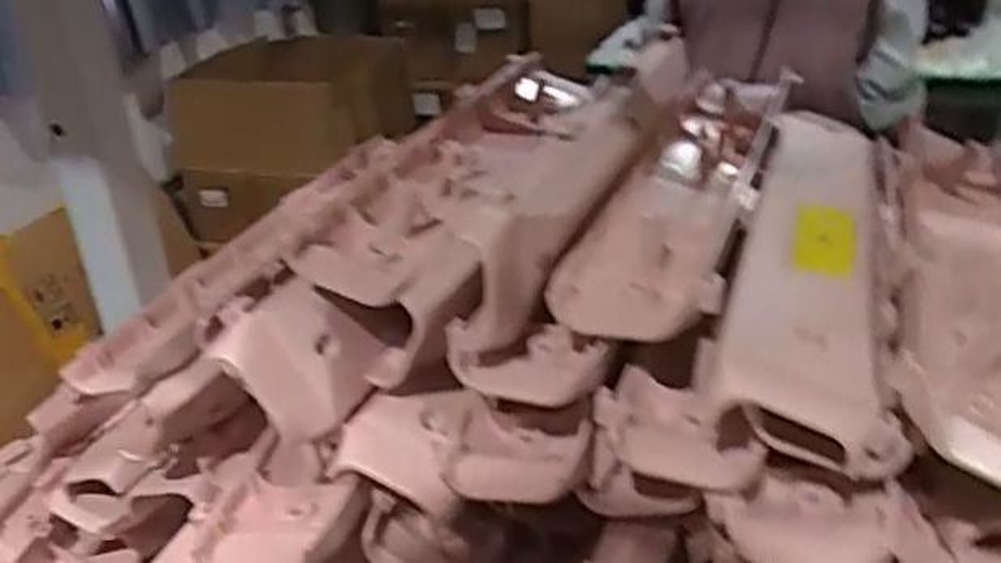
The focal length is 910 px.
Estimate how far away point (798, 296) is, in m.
0.349
